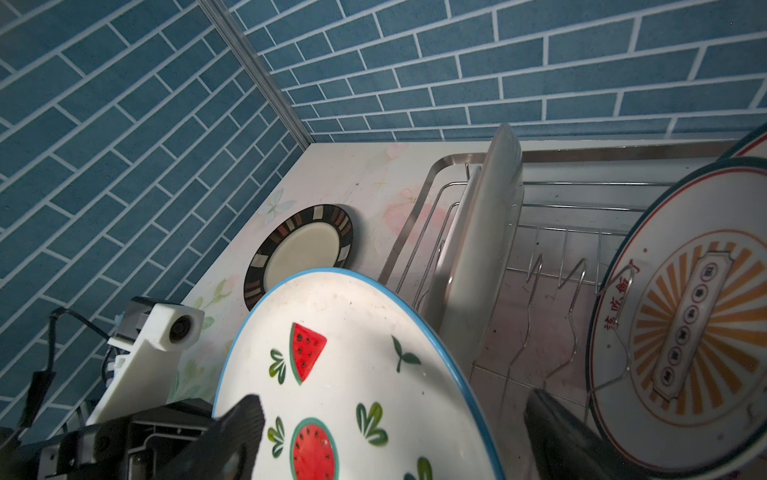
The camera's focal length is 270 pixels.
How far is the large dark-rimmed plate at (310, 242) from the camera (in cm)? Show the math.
Real size ≈ 22.3 cm
Edge pixels: (246, 273), (352, 224)
Apparent size = √((352 - 246)² + (273 - 224)²) = 117 px
Depth = focal length × real size / apparent size = 270 × 22.3 / 117 = 51.5 cm
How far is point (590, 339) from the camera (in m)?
0.253
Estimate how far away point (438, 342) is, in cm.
10.2
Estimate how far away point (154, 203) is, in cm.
56.4
